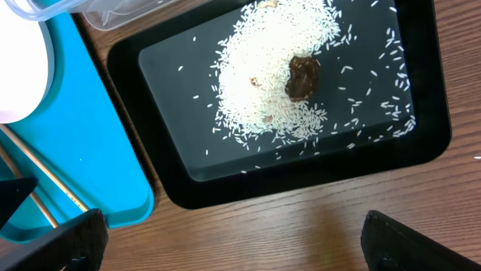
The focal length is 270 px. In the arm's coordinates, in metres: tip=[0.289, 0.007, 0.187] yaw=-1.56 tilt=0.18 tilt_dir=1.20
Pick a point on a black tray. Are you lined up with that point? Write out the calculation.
Black tray: pixel (203, 183)
Where the gripper would land: (266, 95)
Gap right in the picture: about -0.070 m
Gap up in the picture: about -0.112 m
Picture right, in the arm's axes = (cos(yaw), sin(yaw)) = (cos(-1.56), sin(-1.56)) = (0.011, -1.000)
Picture up, in the arm's axes = (-sin(yaw), cos(yaw)) = (1.000, 0.011)
Move = gap right * picture right + gap up * picture up = -0.070 * (0.011, -1.000) + (-0.112) * (1.000, 0.011) = (-0.113, 0.069) m
Goal = tip + move = (0.289, 0.007) + (-0.113, 0.069) = (0.176, 0.076) m
Length of the move = sqrt((-0.113)^2 + 0.069^2) = 0.132 m
Lined up (within 0.02 m)? 0.132 >= 0.02, so no
